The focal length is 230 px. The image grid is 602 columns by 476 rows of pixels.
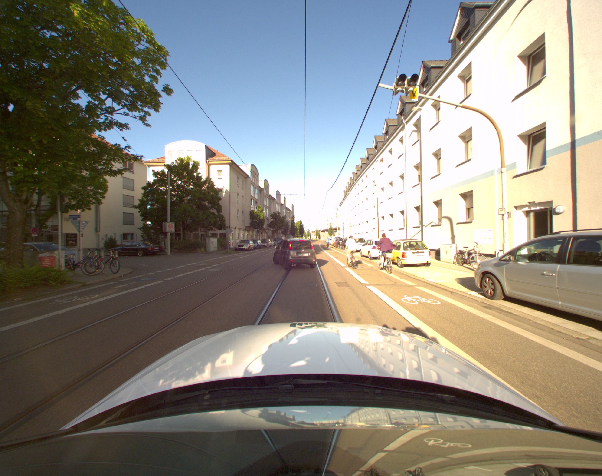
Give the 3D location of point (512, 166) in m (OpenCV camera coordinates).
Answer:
(8.17, -2.73, 8.87)

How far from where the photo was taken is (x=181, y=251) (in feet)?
81.6

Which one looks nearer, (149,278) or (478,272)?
(478,272)

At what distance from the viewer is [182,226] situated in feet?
91.4

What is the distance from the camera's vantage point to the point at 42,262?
716 cm

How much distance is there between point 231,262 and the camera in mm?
14373

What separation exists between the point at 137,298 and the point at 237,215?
32.1 metres

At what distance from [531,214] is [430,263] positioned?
4.21 metres

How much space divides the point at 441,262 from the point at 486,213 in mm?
3398

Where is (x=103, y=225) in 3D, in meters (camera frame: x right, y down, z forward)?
(-28.27, -1.56, 31.53)

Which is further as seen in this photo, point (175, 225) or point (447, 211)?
point (175, 225)

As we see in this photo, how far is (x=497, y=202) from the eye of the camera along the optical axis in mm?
9509

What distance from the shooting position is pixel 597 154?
6.24m

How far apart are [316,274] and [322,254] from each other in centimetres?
1107

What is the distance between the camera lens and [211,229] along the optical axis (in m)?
28.3

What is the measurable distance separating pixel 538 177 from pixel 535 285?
19.0 feet

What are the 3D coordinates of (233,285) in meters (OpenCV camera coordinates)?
(-2.35, 1.59, 7.34)

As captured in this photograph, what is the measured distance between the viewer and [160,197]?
24.4 m

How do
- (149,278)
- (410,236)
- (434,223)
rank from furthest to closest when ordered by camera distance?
(410,236)
(434,223)
(149,278)

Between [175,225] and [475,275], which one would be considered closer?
[475,275]

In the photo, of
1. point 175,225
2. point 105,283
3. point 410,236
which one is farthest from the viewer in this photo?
point 175,225

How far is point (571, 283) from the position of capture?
151 inches

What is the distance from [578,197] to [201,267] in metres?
15.1
